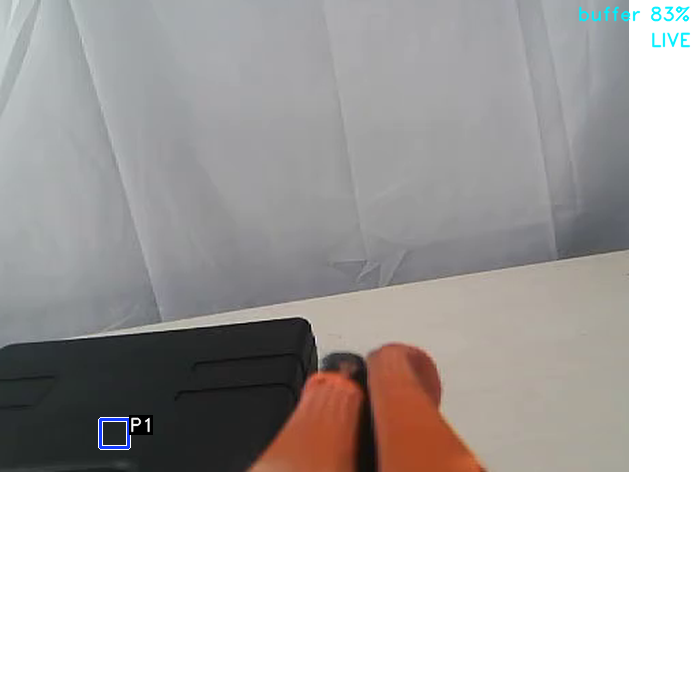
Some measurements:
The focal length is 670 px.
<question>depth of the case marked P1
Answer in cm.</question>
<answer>43.9 centimeters</answer>
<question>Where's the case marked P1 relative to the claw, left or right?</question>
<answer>left</answer>
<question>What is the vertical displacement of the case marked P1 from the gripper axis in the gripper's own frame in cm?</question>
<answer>down by 21.1 centimeters</answer>
